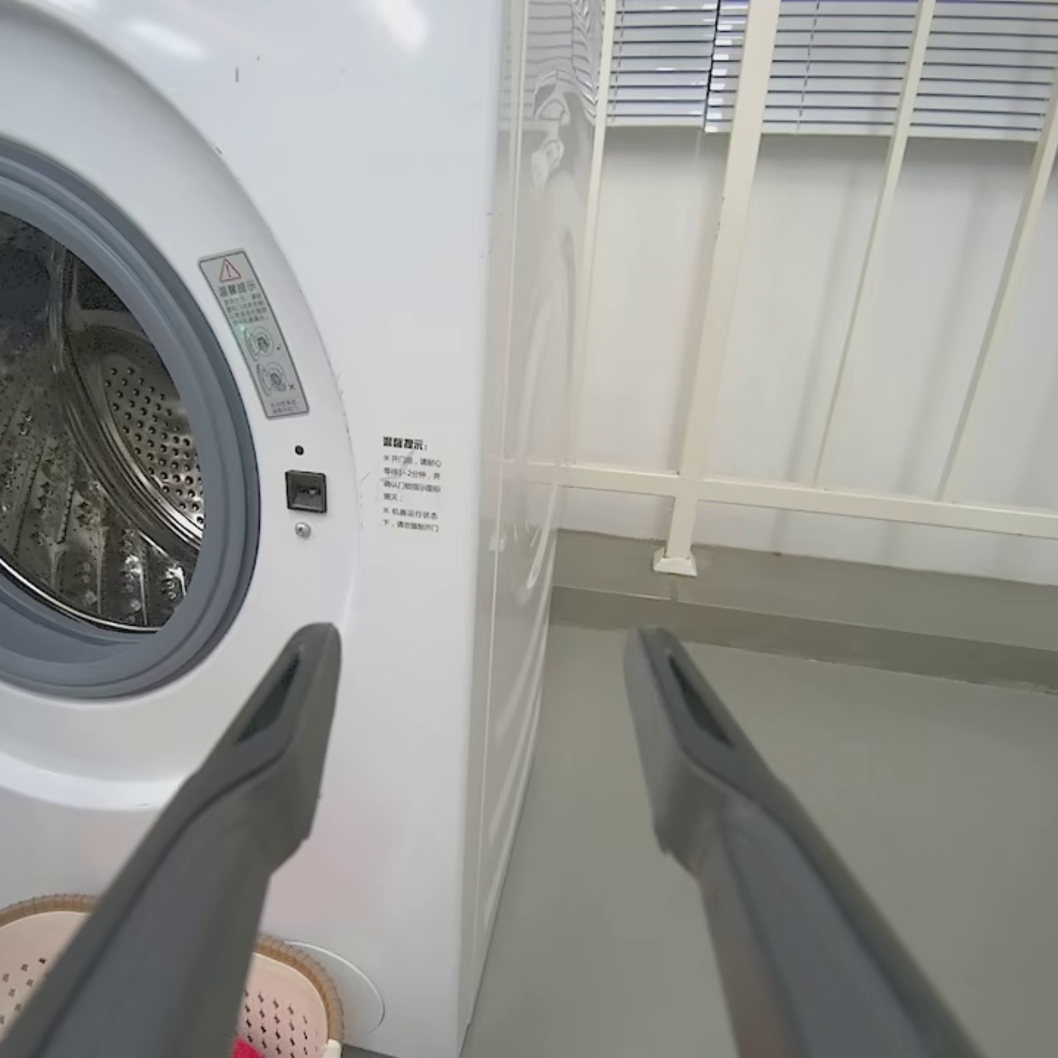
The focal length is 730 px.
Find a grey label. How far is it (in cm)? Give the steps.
Location: (228, 269)
Opposite edges: (220, 254), (292, 415)
Span in pixels = √((292 − 220)² + (415 − 254)²) = 176 px
Actual span ≈ 8.3 cm
Distance from the camera = focal length × actual span ÷ span in pixels = 730 × 8.3 ÷ 176 = 34.4 cm
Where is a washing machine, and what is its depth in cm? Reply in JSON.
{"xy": [52, 306], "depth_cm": 70.0}
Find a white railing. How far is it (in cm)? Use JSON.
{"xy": [691, 487], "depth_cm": 113.2}
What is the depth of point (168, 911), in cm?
6.2
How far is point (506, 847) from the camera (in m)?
0.646
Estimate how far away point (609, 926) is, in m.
0.650
